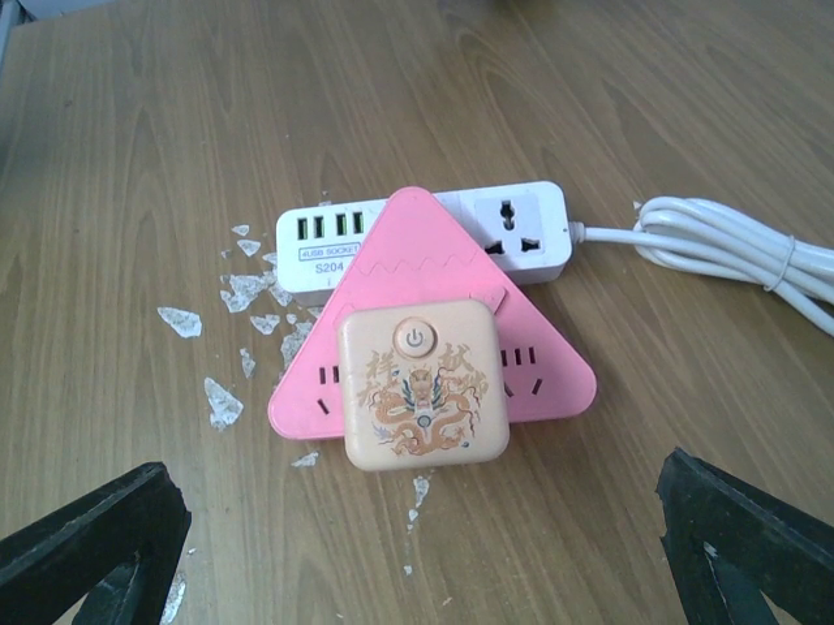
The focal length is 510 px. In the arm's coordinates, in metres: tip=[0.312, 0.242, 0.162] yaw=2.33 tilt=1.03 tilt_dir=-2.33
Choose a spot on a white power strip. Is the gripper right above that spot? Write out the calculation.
White power strip: pixel (516, 222)
Going straight down, the gripper lands at: (448, 573)
Offset right in the image ≈ 0.043 m
Offset up in the image ≈ 0.166 m
Image right, in the arm's axes = (cos(yaw), sin(yaw)) = (cos(2.33), sin(2.33)) = (-0.688, 0.725)
Image up, in the arm's axes = (-sin(yaw), cos(yaw)) = (-0.725, -0.688)
Move = offset right · image right + offset up · image up = 0.043 · (-0.688, 0.725) + 0.166 · (-0.725, -0.688) = (-0.150, -0.083) m
Target = tip + move = (0.312, 0.242) + (-0.150, -0.083) = (0.162, 0.159) m
Distance to move = √((-0.150)² + (-0.083)²) = 0.171 m
Lined up (within 0.02 m)? 0.171 ≥ 0.02, so no
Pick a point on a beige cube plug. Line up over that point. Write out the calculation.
Beige cube plug: pixel (424, 402)
Going straight down, the gripper lands at: (448, 573)
Offset right in the image ≈ -0.004 m
Offset up in the image ≈ 0.044 m
Image right, in the arm's axes = (cos(yaw), sin(yaw)) = (cos(2.33), sin(2.33)) = (-0.688, 0.725)
Image up, in the arm's axes = (-sin(yaw), cos(yaw)) = (-0.725, -0.688)
Move = offset right · image right + offset up · image up = -0.004 · (-0.688, 0.725) + 0.044 · (-0.725, -0.688) = (-0.029, -0.033) m
Target = tip + move = (0.312, 0.242) + (-0.029, -0.033) = (0.283, 0.209) m
Distance to move = √((-0.029)² + (-0.033)²) = 0.044 m
Lined up already (within 0.02 m)? 0.044 ≥ 0.02, so no
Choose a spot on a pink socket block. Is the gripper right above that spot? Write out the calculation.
Pink socket block: pixel (418, 257)
Going straight down, the gripper lands at: (448, 573)
Offset right in the image ≈ -0.008 m
Offset up in the image ≈ 0.129 m
Image right, in the arm's axes = (cos(yaw), sin(yaw)) = (cos(2.33), sin(2.33)) = (-0.688, 0.725)
Image up, in the arm's axes = (-sin(yaw), cos(yaw)) = (-0.725, -0.688)
Move = offset right · image right + offset up · image up = -0.008 · (-0.688, 0.725) + 0.129 · (-0.725, -0.688) = (-0.088, -0.095) m
Target = tip + move = (0.312, 0.242) + (-0.088, -0.095) = (0.224, 0.147) m
Distance to move = √((-0.088)² + (-0.095)²) = 0.129 m
Lined up (within 0.02 m)? 0.129 ≥ 0.02, so no
